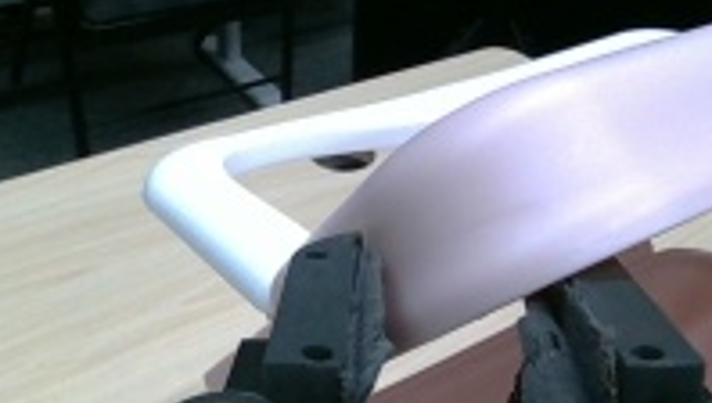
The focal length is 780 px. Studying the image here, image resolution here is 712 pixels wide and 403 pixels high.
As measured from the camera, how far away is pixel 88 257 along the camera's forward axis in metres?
0.475

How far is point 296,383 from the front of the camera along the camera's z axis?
0.073 meters

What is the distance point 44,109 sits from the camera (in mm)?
1780

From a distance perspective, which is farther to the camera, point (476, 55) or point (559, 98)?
point (476, 55)

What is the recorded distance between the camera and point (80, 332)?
1.388 ft

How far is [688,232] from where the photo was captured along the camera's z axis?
1.741 feet

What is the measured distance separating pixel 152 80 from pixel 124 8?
2.153 ft

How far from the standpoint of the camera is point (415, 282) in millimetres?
95

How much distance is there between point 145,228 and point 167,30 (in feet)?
2.972

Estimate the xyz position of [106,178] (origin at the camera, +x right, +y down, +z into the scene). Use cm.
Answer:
(-17.1, -1.5, 54.3)

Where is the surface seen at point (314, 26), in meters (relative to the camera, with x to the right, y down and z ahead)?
(-0.116, -0.493, 2.276)

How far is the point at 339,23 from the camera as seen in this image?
2302mm

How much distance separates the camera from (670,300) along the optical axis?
1.029ft

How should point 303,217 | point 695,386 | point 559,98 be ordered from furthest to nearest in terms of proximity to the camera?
1. point 303,217
2. point 559,98
3. point 695,386

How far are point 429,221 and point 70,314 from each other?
0.384 m

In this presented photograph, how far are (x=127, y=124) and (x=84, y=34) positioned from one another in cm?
50.9

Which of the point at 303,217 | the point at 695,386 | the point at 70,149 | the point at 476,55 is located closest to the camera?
the point at 695,386

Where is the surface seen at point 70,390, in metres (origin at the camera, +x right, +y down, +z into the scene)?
(-0.144, 0.095, 0.390)

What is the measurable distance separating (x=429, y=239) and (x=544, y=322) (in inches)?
0.66

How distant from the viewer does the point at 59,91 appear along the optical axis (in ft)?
6.046

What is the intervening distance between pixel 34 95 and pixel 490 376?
175.9cm

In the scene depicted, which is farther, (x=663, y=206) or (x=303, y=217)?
(x=303, y=217)
